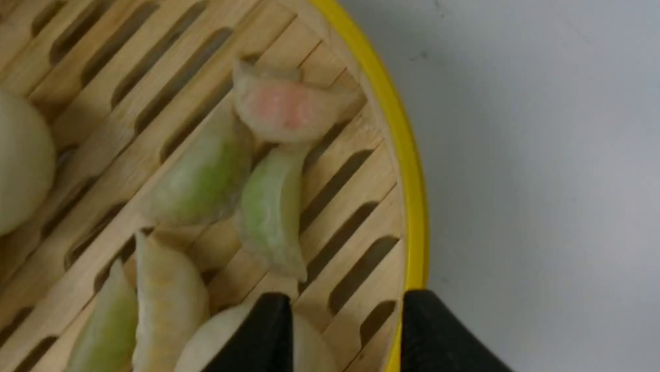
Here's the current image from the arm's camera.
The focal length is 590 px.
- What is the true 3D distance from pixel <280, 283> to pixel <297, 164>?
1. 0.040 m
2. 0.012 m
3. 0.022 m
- 1. 0.040 m
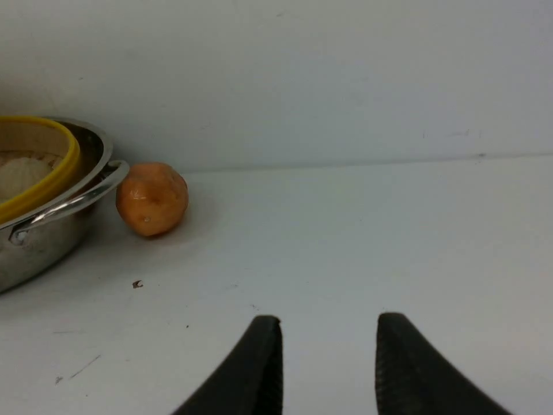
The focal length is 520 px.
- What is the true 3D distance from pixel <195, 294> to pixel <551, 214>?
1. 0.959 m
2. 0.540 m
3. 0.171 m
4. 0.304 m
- 4. 0.304 m
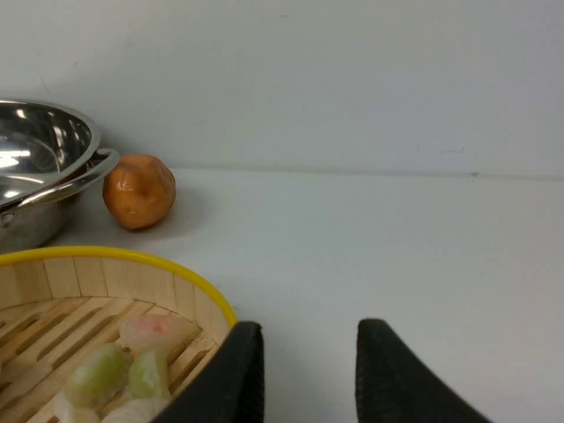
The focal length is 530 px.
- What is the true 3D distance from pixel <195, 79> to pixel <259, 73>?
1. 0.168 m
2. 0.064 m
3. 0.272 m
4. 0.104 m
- 2. 0.064 m
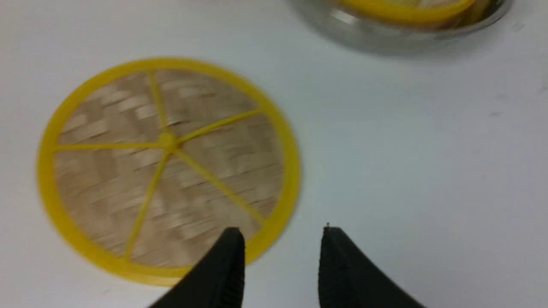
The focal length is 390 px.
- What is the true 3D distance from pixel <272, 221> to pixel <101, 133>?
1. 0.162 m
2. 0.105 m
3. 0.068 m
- 1. 0.162 m
